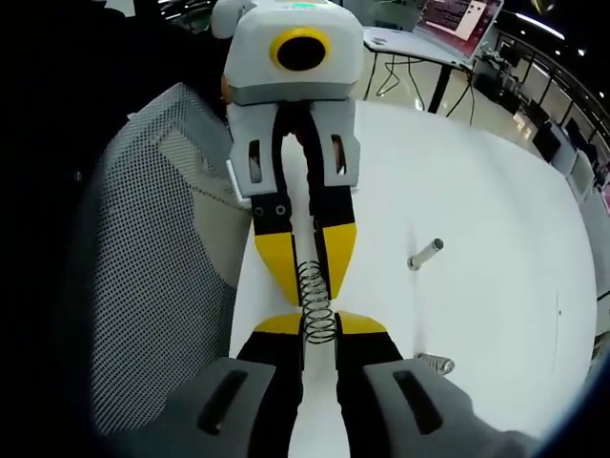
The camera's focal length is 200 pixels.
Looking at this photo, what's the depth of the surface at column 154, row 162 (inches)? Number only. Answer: 5.7
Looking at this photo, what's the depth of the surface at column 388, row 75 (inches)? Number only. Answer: 32.2
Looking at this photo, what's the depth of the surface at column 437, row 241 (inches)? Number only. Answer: 6.1
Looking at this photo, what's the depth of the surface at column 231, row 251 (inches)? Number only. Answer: 9.9
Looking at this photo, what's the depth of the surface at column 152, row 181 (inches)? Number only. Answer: 5.8
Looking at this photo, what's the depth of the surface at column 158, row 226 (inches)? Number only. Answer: 6.0
